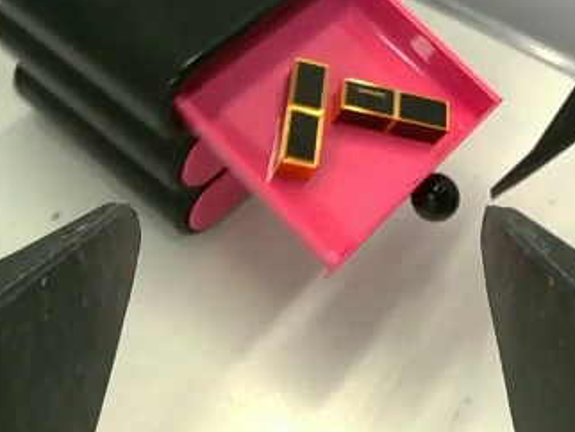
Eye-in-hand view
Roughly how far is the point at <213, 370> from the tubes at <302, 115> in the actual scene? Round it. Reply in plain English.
~7 inches
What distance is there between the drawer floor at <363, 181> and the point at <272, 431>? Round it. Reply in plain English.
roughly 7 inches
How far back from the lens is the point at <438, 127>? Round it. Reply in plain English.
Roughly 18 inches from the viewpoint.
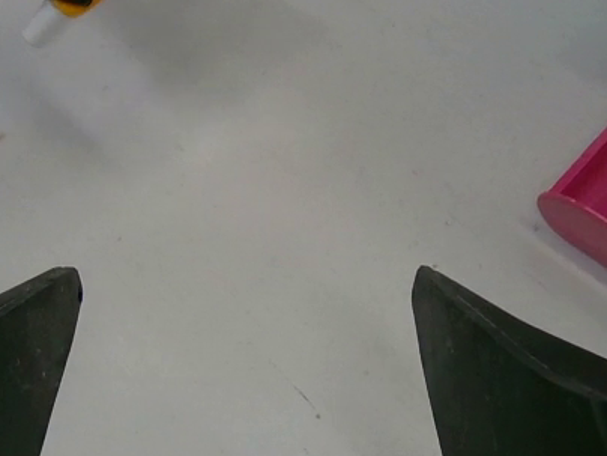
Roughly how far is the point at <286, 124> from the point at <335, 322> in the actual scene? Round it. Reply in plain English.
~6 inches
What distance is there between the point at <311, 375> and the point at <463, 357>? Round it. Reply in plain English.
roughly 9 inches
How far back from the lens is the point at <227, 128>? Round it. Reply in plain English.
Roughly 17 inches from the viewpoint.
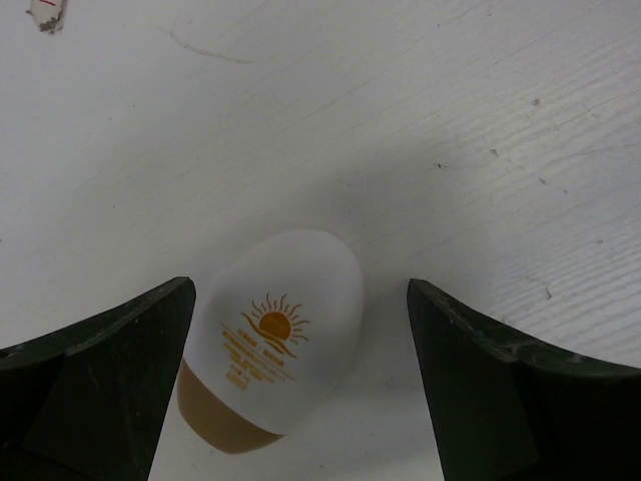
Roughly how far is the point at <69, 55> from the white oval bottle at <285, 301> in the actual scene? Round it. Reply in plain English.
~6 inches
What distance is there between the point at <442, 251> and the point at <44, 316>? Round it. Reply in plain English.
roughly 8 inches
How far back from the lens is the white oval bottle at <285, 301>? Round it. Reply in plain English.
Roughly 6 inches from the viewpoint.
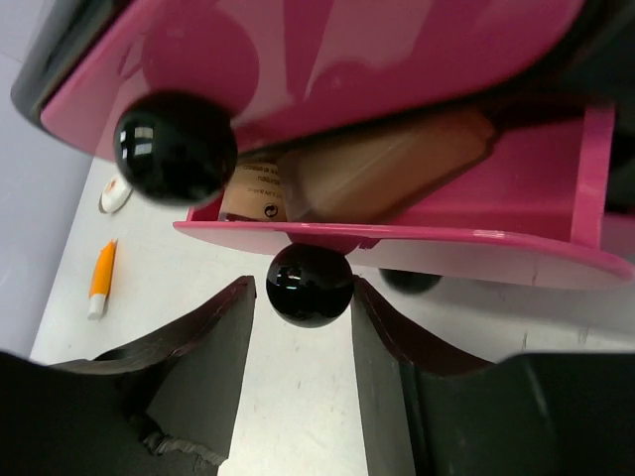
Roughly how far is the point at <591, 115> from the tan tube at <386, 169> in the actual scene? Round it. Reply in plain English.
~2 inches
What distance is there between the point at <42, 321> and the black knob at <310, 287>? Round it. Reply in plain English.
roughly 35 inches
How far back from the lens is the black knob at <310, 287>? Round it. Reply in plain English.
Roughly 5 inches from the viewpoint.
